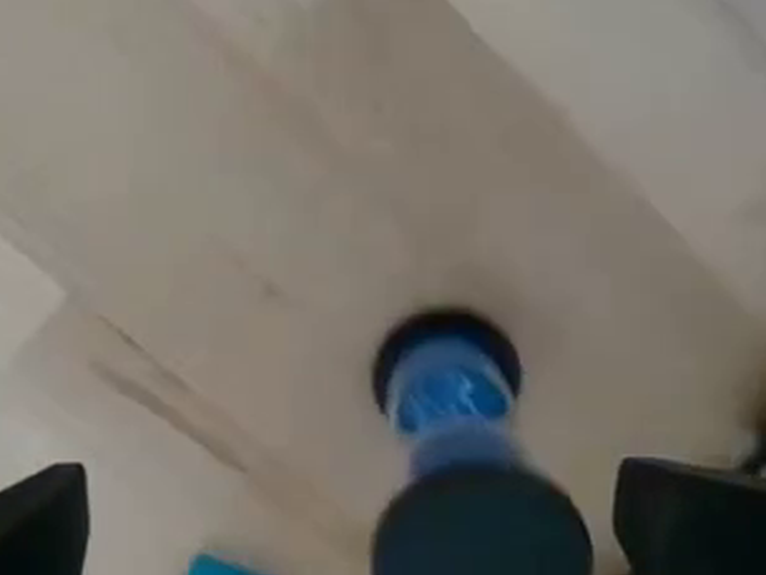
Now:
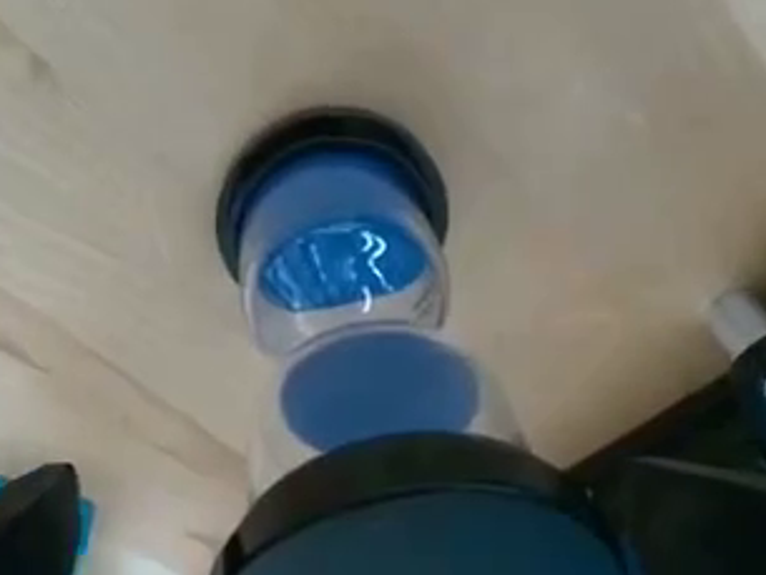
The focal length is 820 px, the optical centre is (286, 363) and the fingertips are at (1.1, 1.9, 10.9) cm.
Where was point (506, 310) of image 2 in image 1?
[570, 445]
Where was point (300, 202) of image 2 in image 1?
[424, 359]
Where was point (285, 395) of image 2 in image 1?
[413, 457]
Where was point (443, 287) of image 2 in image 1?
[515, 421]
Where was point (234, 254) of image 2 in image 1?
[384, 396]
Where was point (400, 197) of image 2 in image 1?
[487, 358]
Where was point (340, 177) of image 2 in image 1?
[450, 346]
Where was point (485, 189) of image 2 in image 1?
[548, 363]
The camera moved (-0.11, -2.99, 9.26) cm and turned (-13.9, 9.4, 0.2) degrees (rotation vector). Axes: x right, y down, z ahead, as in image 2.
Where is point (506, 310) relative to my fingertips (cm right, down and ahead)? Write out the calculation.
Match in image 1: (570, 445)
Lens distortion: small
Without the rotation = (570, 445) rotated by (13.9, -9.4, -0.2) degrees = (427, 245)
Disparity in x = 427 - 506 = -79 px
Pixels from centre = 427 - 286 = 141 px
Depth = (focal length * move right - pixels from centre * move ahead) / disparity = (820 * (-0.11) - 141 * 9.26) / (-79) = (-90.2 - 1305.66) / (-79) = -1395.86 / (-79) = 17.7 cm
Right of the camera = (x - centre x) * depth / focal length = (506 - 286) * 17.7 / 820 = 4.7 cm
Down from the camera = (y - centre y) * depth / focal length = (310 - 363) * 17.7 / 820 = -1.1 cm
Offset = (right, down, depth) - fingertips = (4.7, -1.1, 17.7) - (1.1, 1.9, 10.9) = (3.6, -3.0, 6.8) cm
Between the fingers? no
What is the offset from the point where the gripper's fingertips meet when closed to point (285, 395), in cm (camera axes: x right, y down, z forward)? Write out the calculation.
Match in image 1: (413, 457)
Lens distortion: small
Without the rotation = (413, 457) rotated by (13.9, -9.4, -0.2) degrees = (277, 256)
Disparity in y = 256 - 395 = -139 px
Pixels from centre = 256 - 363 = -107 px
Depth = (focal length * move down - pixels from centre * move ahead) / disparity = (820 * (-2.99) - (-107) * 9.26) / (-139) = (-2451.8 - (-990.82)) / (-139) = -1460.98 / (-139) = 10.5 cm
Right of the camera = (x - centre x) * depth / focal length = (285 - 286) * 10.5 / 820 = 0.0 cm
Down from the camera = (y - centre y) * depth / focal length = (395 - 363) * 10.5 / 820 = 0.4 cm
Offset = (right, down, depth) - fingertips = (0.0, 0.4, 10.5) - (1.1, 1.9, 10.9) = (-1.1, -1.5, -0.4) cm
Between the fingers? maybe
